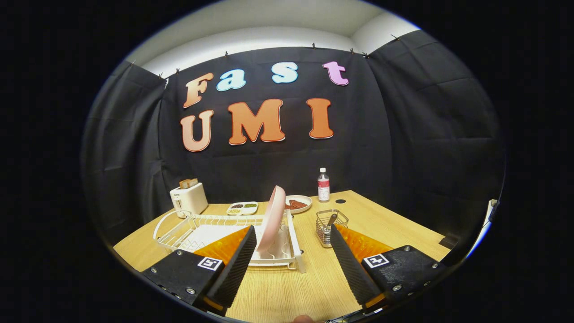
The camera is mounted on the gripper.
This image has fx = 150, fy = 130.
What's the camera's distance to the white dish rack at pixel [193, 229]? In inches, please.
16.5 in.
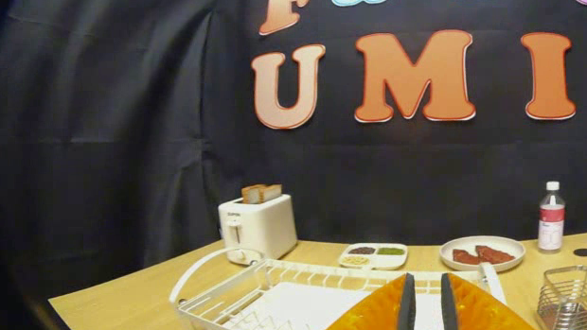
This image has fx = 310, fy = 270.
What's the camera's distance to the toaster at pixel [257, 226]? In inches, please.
25.9 in.
